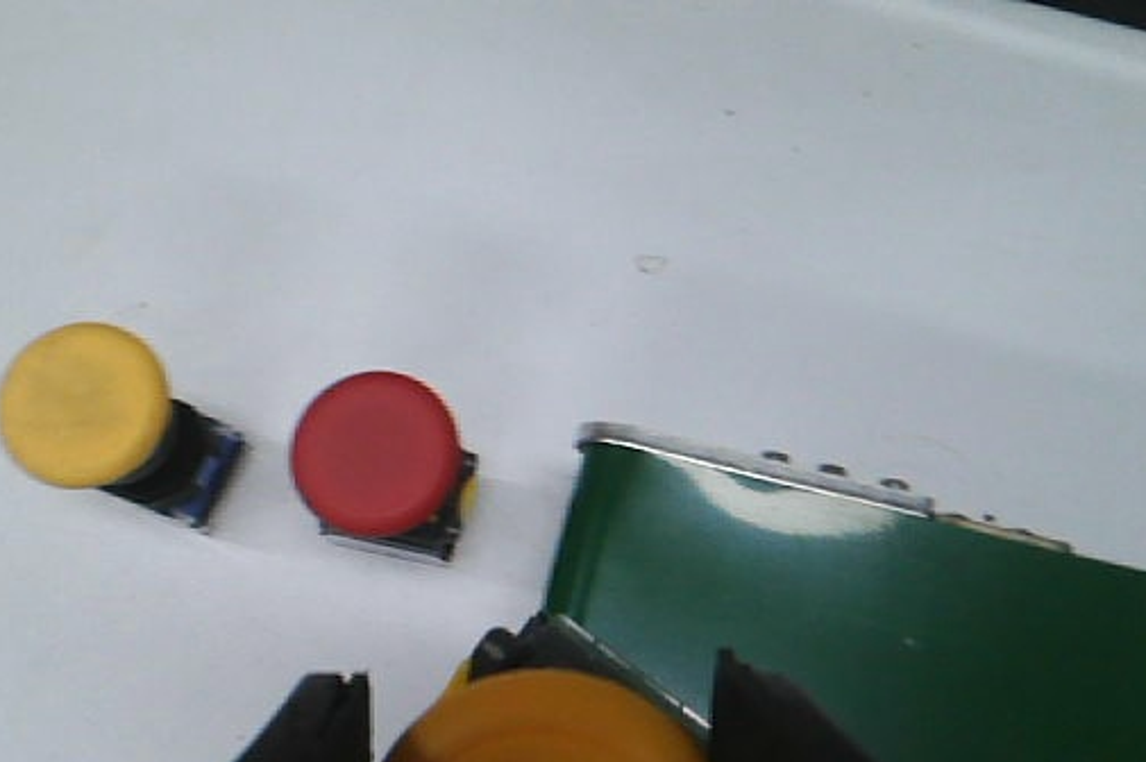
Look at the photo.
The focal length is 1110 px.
If the robot shifts sideways to the camera's left, does it go away from or toward the red-capped button at [377, 454]? Toward
Should a centred tool travel away from or towards the right side of the frame to grab the red-capped button at [377, 454]? Away from
